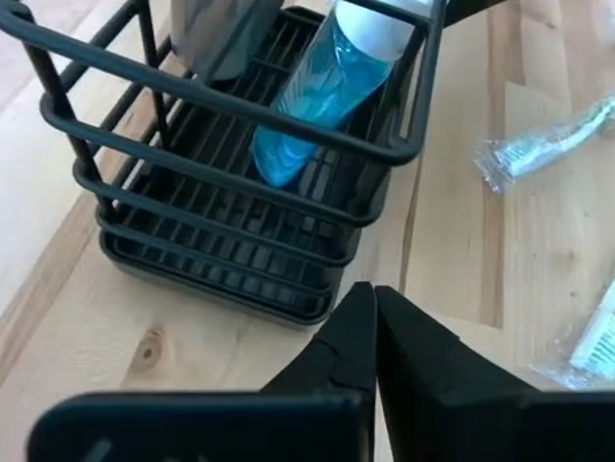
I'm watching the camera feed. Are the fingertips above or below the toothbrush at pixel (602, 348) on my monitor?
In the camera image, the fingertips are above the toothbrush at pixel (602, 348).
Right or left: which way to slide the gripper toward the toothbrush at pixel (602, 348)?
Aligning the TCP with the toothbrush at pixel (602, 348) requires a shift to the right.
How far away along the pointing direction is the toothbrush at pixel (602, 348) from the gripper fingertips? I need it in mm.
Measured along the approach axis, the fingertips are short of the toothbrush at pixel (602, 348) by 33 mm.
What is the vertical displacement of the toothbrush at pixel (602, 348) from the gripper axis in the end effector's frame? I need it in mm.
Viewed through the wrist-mounted camera, the toothbrush at pixel (602, 348) is displaced vertically from the gripper's boresight by 38 mm down.
